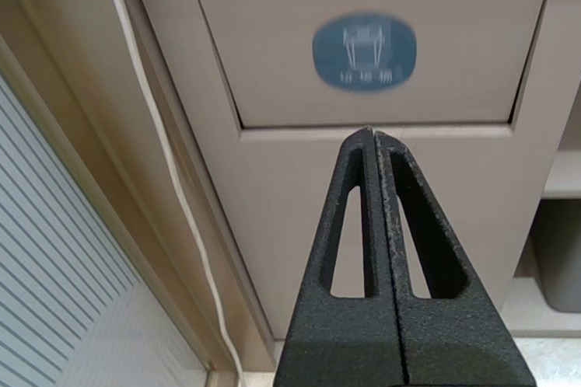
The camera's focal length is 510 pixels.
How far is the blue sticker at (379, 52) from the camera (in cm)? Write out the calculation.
Actual span: about 9.8 cm
Edge pixels: (313, 52), (416, 52)
Span in the image = 416 - 313 = 103 px
Distance = focal length * actual span / span in the image = 510 * 9.8 / 103 = 48.5 cm
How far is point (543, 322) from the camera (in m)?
0.93
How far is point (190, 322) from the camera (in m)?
0.73
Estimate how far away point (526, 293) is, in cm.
97.4
